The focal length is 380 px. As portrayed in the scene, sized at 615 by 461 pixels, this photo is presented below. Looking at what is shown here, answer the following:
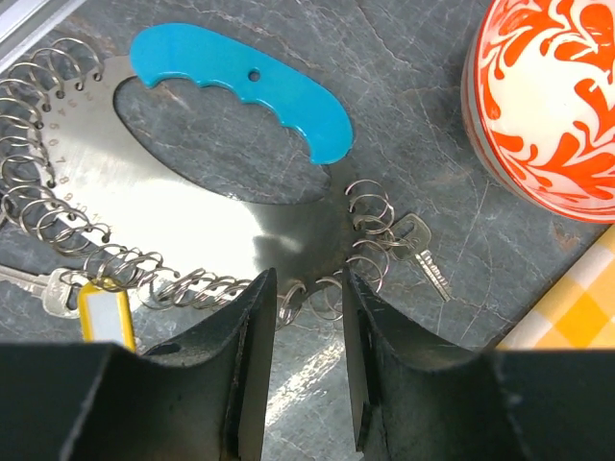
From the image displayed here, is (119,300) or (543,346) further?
(543,346)

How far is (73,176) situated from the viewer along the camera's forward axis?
0.603 feet

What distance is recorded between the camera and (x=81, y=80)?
18.1cm

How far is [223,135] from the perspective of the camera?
192 millimetres

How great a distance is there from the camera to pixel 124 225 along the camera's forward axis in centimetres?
18.8

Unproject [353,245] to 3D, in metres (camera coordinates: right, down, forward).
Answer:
(0.021, 0.007, 0.200)

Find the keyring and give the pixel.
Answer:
[211,235]

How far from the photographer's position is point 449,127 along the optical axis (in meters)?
0.20

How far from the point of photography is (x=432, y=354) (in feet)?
0.24

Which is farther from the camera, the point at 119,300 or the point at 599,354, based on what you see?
the point at 119,300

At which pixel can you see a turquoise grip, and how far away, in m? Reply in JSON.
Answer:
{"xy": [245, 90], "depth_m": 0.188}

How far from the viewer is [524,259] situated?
0.21m

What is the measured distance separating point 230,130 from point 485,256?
0.15 meters

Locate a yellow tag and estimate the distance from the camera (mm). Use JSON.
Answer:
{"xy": [105, 311], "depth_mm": 187}

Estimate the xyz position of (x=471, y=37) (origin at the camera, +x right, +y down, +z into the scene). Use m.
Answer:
(0.086, -0.105, 0.202)

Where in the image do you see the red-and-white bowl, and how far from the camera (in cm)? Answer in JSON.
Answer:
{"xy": [548, 105], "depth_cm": 19.4}

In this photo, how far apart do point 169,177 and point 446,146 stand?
0.15 metres

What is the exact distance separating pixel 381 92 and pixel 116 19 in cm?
13.7

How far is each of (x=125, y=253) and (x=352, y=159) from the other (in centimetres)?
12.3

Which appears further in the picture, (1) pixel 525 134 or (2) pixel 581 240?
(2) pixel 581 240

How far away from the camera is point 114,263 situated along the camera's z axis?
0.621ft
